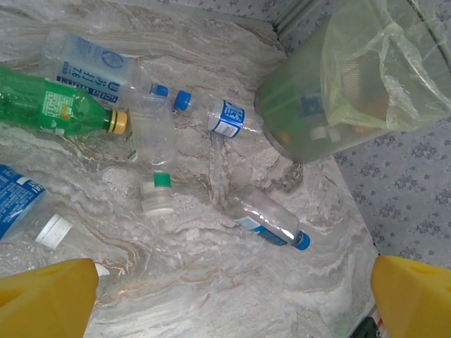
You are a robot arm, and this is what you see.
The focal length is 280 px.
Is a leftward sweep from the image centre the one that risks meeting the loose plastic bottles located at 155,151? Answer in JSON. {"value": "yes"}
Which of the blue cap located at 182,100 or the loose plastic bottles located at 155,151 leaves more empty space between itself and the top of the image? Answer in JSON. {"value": "the loose plastic bottles"}
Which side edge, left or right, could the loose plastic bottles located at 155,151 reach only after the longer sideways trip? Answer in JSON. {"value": "right"}
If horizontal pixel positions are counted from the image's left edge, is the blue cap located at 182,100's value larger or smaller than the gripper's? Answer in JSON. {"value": "smaller"}
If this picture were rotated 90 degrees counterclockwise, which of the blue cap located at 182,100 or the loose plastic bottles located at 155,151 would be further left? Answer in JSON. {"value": "the blue cap"}
